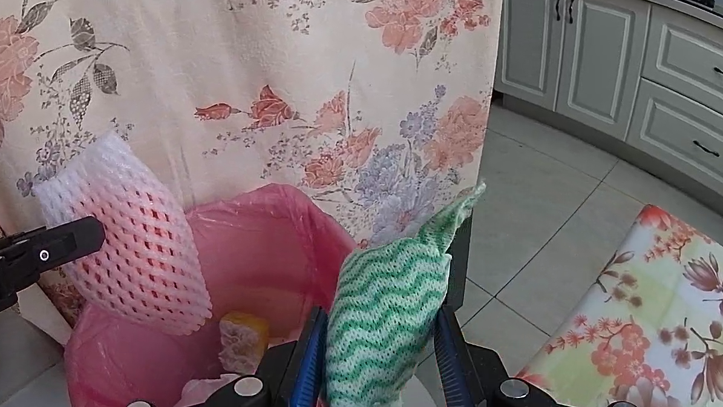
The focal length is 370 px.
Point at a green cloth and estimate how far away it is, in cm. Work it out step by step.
Pixel: (392, 289)
Opposite edges: (331, 310), (425, 342)
Apparent span = sqrt((425 - 331)**2 + (342 - 310)**2) = 99 px
Actual span ~ 3.0 cm
Depth = focal length * actual span / apparent span = 370 * 3.0 / 99 = 11.2 cm
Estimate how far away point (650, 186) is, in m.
1.285
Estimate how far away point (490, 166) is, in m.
1.484
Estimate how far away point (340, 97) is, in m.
0.375
